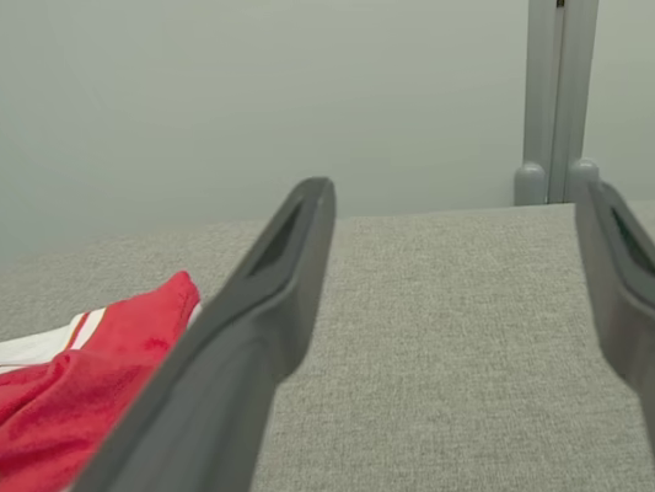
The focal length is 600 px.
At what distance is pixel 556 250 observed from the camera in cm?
34.6

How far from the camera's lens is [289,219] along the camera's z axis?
9.8 centimetres

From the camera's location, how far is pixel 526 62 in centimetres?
64.1

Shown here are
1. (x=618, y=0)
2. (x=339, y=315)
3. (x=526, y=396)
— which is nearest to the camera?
(x=526, y=396)

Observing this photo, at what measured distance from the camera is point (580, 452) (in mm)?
229

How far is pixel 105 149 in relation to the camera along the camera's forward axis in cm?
74.7

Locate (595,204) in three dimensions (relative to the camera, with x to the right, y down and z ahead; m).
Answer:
(0.042, -0.006, 0.089)

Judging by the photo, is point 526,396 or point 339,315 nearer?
point 526,396

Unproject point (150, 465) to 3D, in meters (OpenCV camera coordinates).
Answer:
(-0.016, 0.021, 0.064)

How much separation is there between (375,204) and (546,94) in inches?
9.85

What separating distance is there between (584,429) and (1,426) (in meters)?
0.212

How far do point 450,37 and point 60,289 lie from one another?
0.457 metres

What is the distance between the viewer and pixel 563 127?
68.3cm

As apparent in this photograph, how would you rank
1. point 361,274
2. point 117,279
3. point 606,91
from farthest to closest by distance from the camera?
point 606,91, point 117,279, point 361,274

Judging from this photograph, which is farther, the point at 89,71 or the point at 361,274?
the point at 89,71

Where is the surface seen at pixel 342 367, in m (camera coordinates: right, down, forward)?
(0.008, 0.055, 0.288)

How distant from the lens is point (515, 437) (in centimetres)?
24.0

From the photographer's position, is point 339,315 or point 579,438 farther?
point 339,315

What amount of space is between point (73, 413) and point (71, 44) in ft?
1.819

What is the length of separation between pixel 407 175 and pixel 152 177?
30.7cm

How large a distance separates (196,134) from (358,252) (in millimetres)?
414

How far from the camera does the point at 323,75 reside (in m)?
0.672

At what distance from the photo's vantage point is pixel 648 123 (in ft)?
2.187
